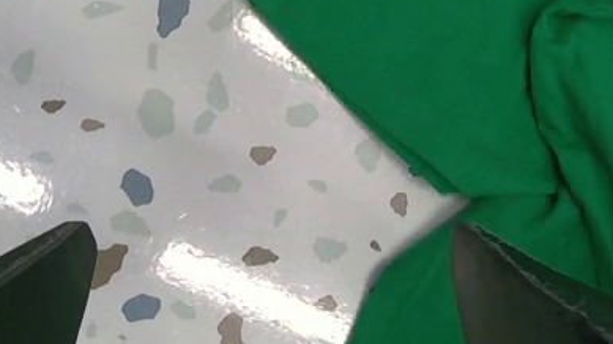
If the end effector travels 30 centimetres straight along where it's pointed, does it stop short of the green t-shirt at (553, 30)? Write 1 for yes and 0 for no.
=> 0
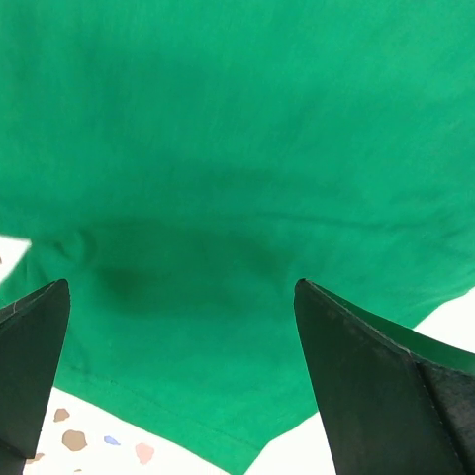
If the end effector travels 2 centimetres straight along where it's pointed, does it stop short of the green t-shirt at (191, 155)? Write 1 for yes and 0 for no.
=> 1
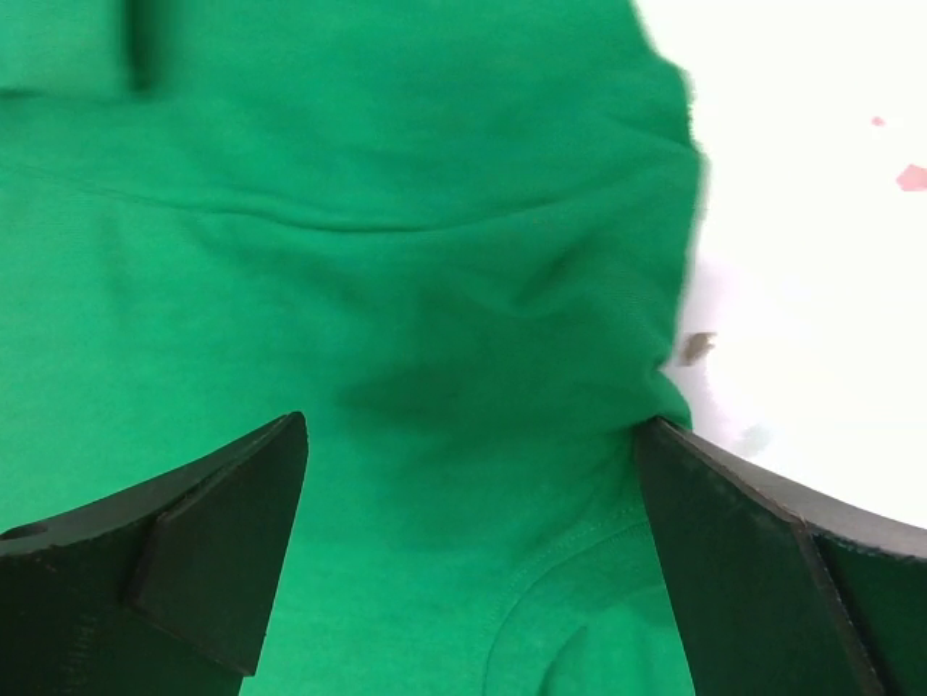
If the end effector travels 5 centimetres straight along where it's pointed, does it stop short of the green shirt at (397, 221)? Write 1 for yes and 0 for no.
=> 0
